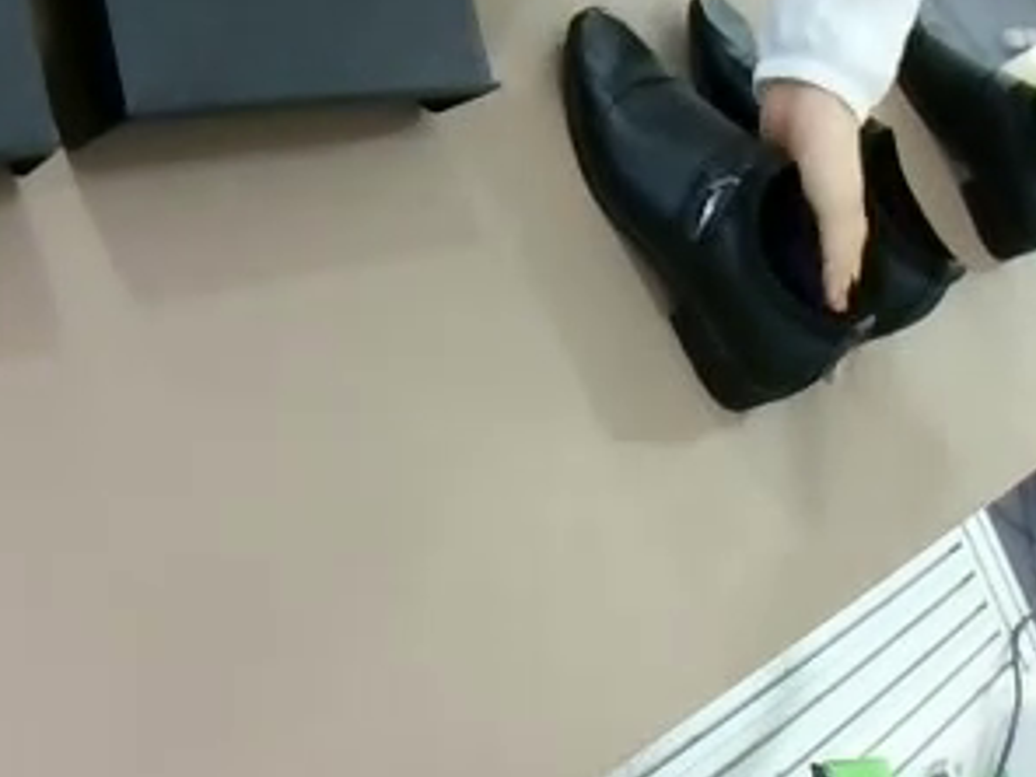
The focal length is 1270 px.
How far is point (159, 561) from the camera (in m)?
0.527
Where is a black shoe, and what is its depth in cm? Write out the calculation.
Location: (691, 187)
Endpoints: (627, 239), (775, 152)
Apparent size = sqrt((775 - 627)**2 + (239 - 152)**2) = 172 px
Real size ~ 10.3 cm
Depth = focal length * real size / apparent size = 1270 * 10.3 / 172 = 76.1 cm
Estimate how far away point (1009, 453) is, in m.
0.935
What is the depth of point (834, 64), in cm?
69.9
